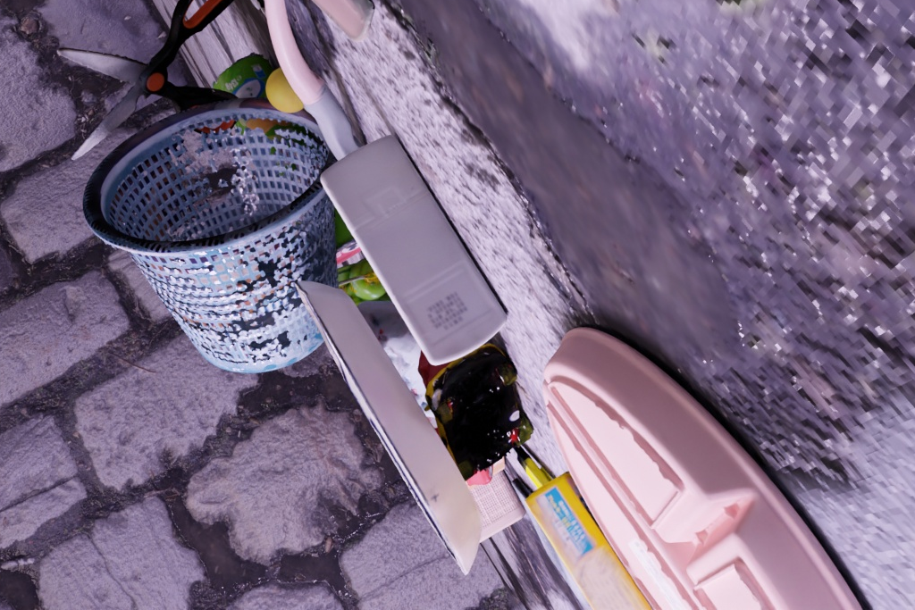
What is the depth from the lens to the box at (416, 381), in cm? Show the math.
Opposite edges: (372, 301), (488, 483)
Physical size parallel to the image plane ~ 19.6 cm
Apparent size = sqrt((488 - 372)**2 + (483 - 301)**2) = 216 px
Focal length ~ 820 px
Distance = focal length * physical size / apparent size = 820 * 19.6 / 216 = 74.4 cm
